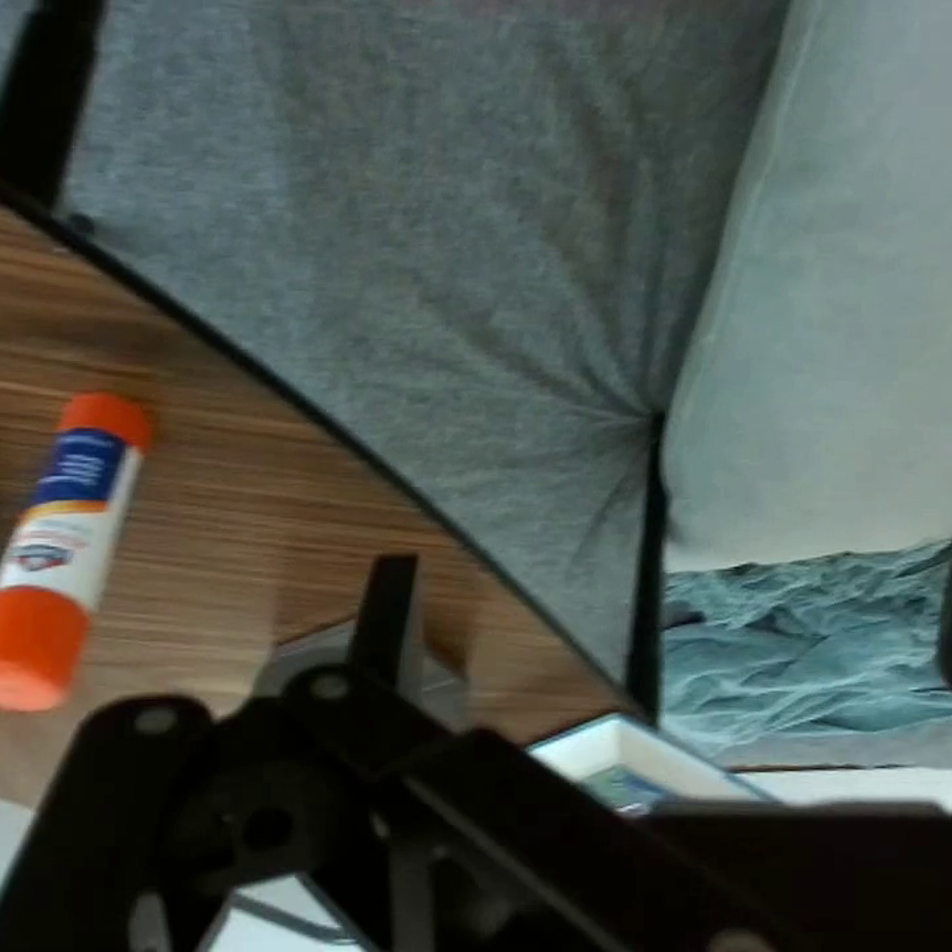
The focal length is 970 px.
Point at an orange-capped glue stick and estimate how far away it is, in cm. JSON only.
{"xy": [16, 665], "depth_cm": 26.8}
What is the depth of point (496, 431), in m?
1.02
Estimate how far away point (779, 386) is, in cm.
77.9
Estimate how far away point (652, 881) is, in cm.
7.5
